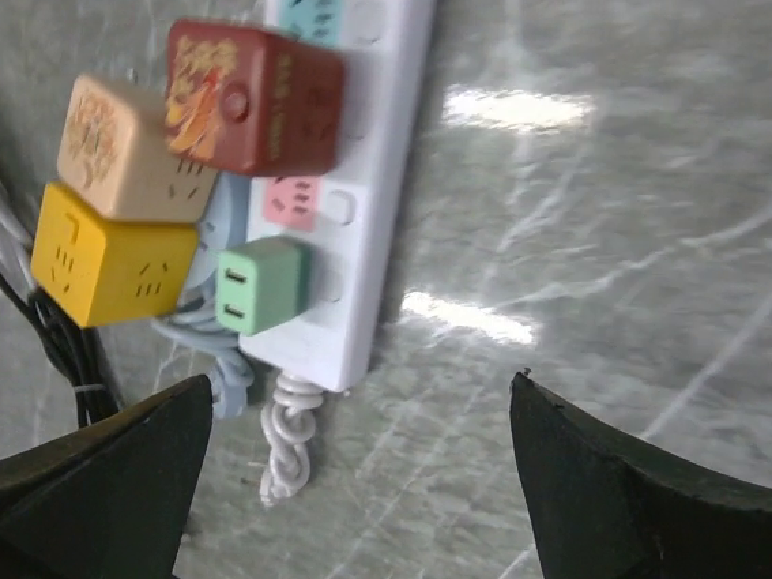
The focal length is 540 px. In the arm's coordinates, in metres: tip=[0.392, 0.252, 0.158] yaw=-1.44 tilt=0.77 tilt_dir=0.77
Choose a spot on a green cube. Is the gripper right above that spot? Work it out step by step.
Green cube: at (264, 271)
Going straight down, the gripper lands at: (512, 289)
Error right in the picture ≈ -0.095 m
Error up in the picture ≈ 0.013 m
Picture right, in the arm's axes = (cos(yaw), sin(yaw)) = (cos(-1.44), sin(-1.44)) = (0.130, -0.991)
Picture up, in the arm's axes = (-sin(yaw), cos(yaw)) = (0.991, 0.130)
Move = error right × picture right + error up × picture up = -0.095 × (0.130, -0.991) + 0.013 × (0.991, 0.130) = (0.001, 0.096) m
New position = tip + move = (0.392, 0.252) + (0.001, 0.096) = (0.393, 0.348) m
Distance to move = √(0.001² + 0.096²) = 0.096 m
Lined up (within 0.02 m)? 0.096 ≥ 0.02, so no
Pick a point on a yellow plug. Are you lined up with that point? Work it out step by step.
Yellow plug: at (110, 271)
Going straight down, the gripper lands at: (512, 289)
Error right in the picture ≈ -0.183 m
Error up in the picture ≈ 0.008 m
Picture right, in the arm's axes = (cos(yaw), sin(yaw)) = (cos(-1.44), sin(-1.44)) = (0.130, -0.991)
Picture up, in the arm's axes = (-sin(yaw), cos(yaw)) = (0.991, 0.130)
Move = error right × picture right + error up × picture up = -0.183 × (0.130, -0.991) + 0.008 × (0.991, 0.130) = (-0.016, 0.182) m
New position = tip + move = (0.392, 0.252) + (-0.016, 0.182) = (0.376, 0.434) m
Distance to move = √((-0.016)² + 0.182²) = 0.183 m
Lined up (within 0.02 m)? 0.183 ≥ 0.02, so no
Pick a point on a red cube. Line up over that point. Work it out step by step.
Red cube: at (252, 93)
Going straight down, the gripper lands at: (512, 289)
Error right in the picture ≈ -0.078 m
Error up in the picture ≈ 0.087 m
Picture right, in the arm's axes = (cos(yaw), sin(yaw)) = (cos(-1.44), sin(-1.44)) = (0.130, -0.991)
Picture up, in the arm's axes = (-sin(yaw), cos(yaw)) = (0.991, 0.130)
Move = error right × picture right + error up × picture up = -0.078 × (0.130, -0.991) + 0.087 × (0.991, 0.130) = (0.076, 0.089) m
New position = tip + move = (0.392, 0.252) + (0.076, 0.089) = (0.468, 0.341) m
Distance to move = √(0.076² + 0.089²) = 0.117 m
Already lined up (within 0.02 m)? 0.117 ≥ 0.02, so no
